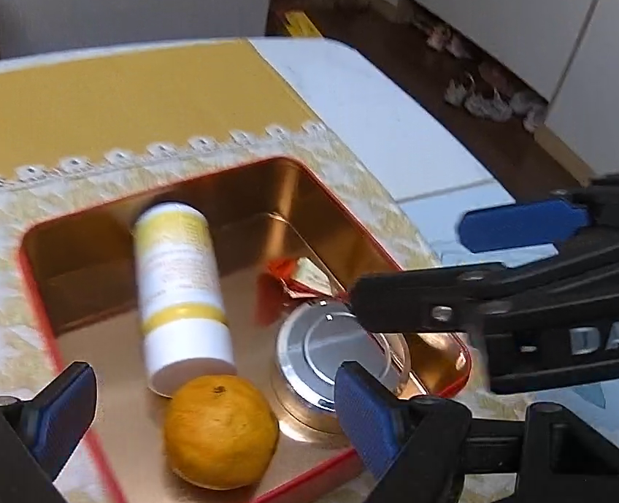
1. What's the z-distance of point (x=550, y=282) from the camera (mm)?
126 millimeters
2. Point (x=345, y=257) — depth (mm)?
341 millimeters
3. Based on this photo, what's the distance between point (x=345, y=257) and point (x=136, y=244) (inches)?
5.0 inches
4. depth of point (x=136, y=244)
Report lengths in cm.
30.5 centimeters
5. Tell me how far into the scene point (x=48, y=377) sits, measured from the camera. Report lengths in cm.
27.4 centimeters
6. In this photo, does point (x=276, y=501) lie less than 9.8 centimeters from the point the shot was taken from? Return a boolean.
False
